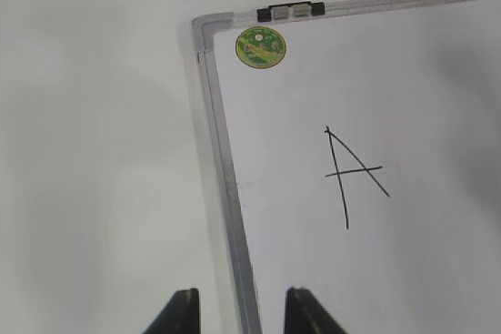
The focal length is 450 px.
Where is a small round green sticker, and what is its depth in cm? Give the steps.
Position in the image: (261, 47)
Edges: (236, 47), (285, 47)
Size in pixels = 285 - 236 = 49 px
Physical size ≈ 5.4 cm
Distance from the camera = focal length * physical size / size in pixels = 450 * 5.4 / 49 = 49.6 cm
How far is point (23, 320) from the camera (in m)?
0.398
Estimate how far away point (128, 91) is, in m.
0.473
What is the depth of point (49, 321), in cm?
39.8
